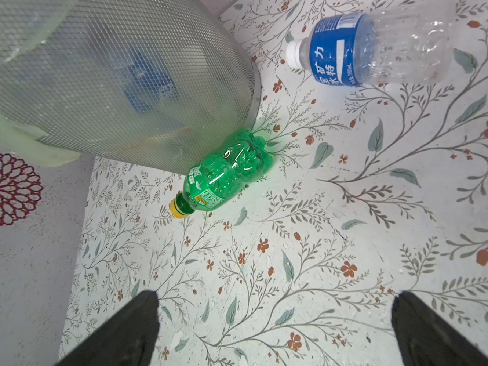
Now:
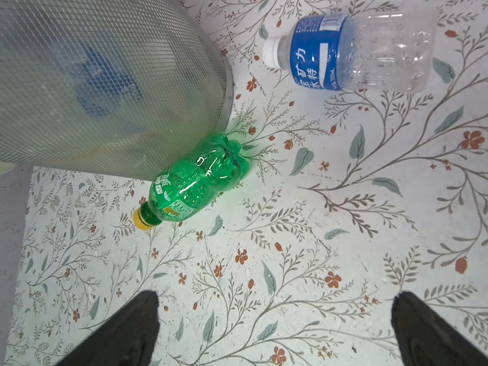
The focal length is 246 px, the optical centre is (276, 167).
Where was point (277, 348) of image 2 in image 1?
[293, 333]
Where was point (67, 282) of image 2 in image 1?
[114, 266]
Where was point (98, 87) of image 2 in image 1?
[144, 85]
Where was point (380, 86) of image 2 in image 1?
[399, 80]
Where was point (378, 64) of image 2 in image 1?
[394, 57]
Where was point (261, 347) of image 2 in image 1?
[278, 332]
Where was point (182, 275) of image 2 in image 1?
[210, 261]
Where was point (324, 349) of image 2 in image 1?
[338, 337]
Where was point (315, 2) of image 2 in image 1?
[338, 6]
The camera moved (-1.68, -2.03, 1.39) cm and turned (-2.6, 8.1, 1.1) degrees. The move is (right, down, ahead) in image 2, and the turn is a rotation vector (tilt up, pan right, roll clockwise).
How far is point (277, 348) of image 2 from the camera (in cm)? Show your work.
In image 1: (293, 333)
Lens distortion: small, but non-square pixels can throw off triangulation
Depth by eye ≈ 24.2 cm
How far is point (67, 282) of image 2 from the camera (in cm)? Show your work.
In image 1: (114, 266)
Lens distortion: small, but non-square pixels can throw off triangulation
Depth by eye ≈ 42.9 cm
